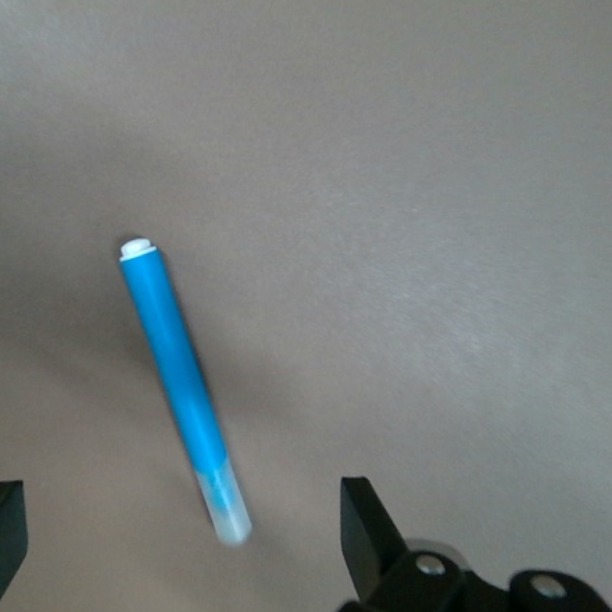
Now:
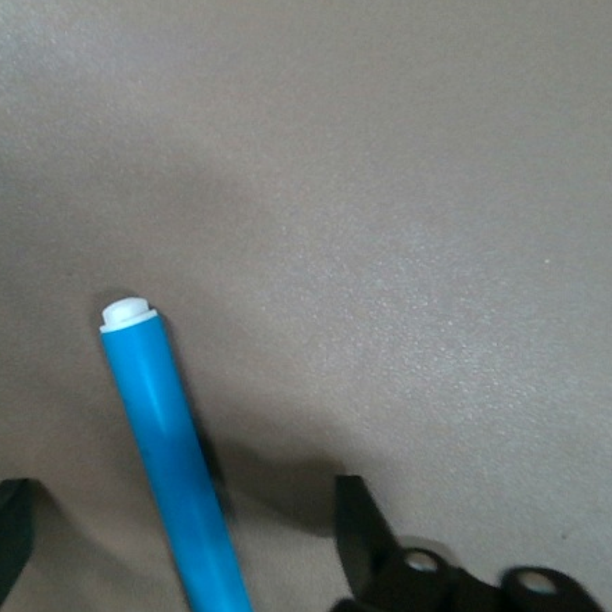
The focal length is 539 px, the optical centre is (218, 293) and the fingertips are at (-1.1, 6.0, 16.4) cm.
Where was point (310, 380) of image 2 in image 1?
[258, 292]
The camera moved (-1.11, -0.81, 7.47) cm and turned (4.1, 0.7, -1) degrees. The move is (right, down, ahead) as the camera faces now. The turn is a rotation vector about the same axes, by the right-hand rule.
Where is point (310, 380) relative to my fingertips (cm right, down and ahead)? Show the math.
Match in image 1: (258, 292)
Lens distortion: small
With the camera's turn undone = (258, 292) rotated by (-4.1, -0.7, 1) degrees = (251, 331)
Parallax in x = 251 - 310 = -59 px
Pixels from centre = 251 - 218 = 33 px
Depth = (focal length × move right - pixels from centre × move ahead) / parallax = (539 × (-1.11) - 33 × 7.47) / (-59) = (-598.29 - 246.51) / (-59) = -844.8 / (-59) = 14.3 cm
Right of the camera = (x - centre x) × depth / focal length = (310 - 218) × 14.3 / 539 = 2.4 cm
Down from the camera = (y - centre y) × depth / focal length = (380 - 293) × 14.3 / 539 = 2.3 cm
From the fingertips = (right, down, depth) - fingertips = (2.4, 2.3, 14.3) - (-1.1, 6.0, 16.4) = (3.5, -3.7, -2.1) cm
Between the fingers? no
